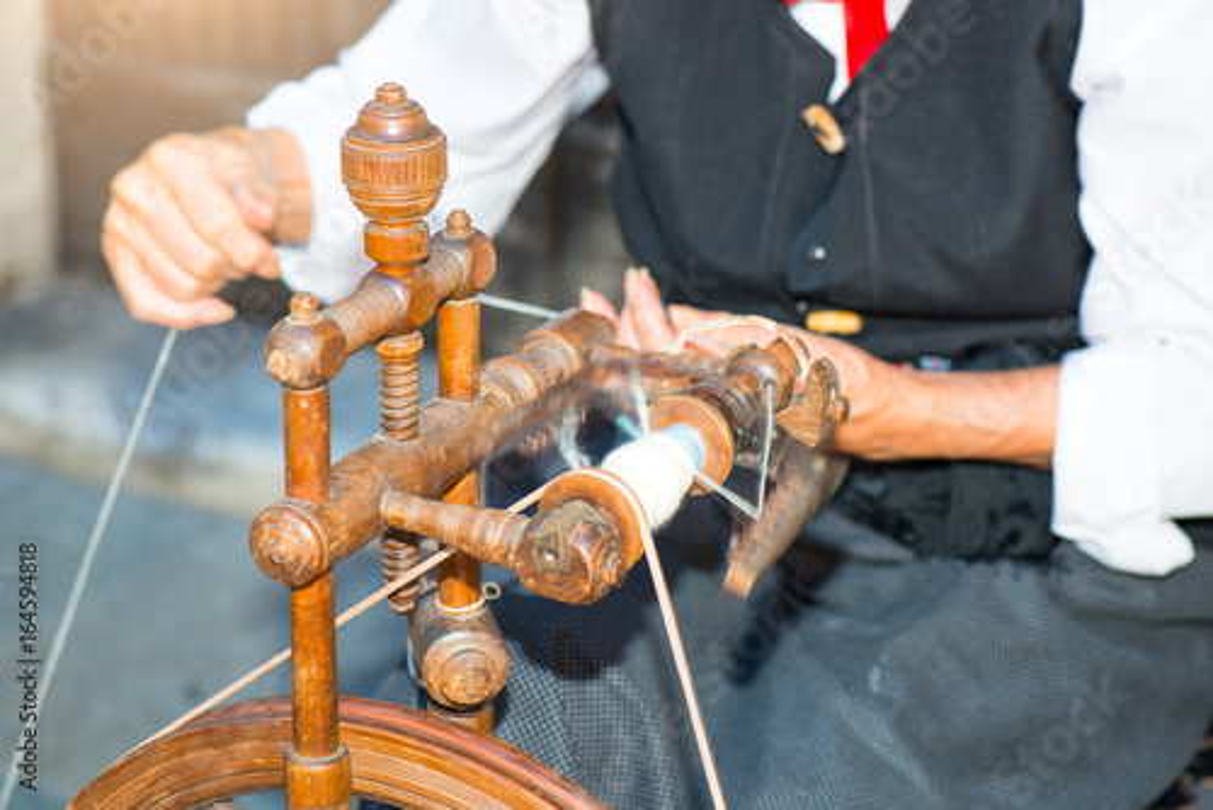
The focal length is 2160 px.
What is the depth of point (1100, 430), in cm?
142.0
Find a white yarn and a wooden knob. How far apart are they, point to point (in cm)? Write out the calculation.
White yarn: pixel (658, 469), depth ≈ 108.3 cm
Wooden knob: pixel (394, 175), depth ≈ 104.5 cm
Gap in the image plane ≈ 19.3 cm
Depth gap = 108.3 - 104.5 = 3.8 cm
Total distance = √(gap in the image plane² + depth gap²) = √(19.3² + 3.8²) = 19.7 cm
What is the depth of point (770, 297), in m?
1.57
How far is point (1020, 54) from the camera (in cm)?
144.3
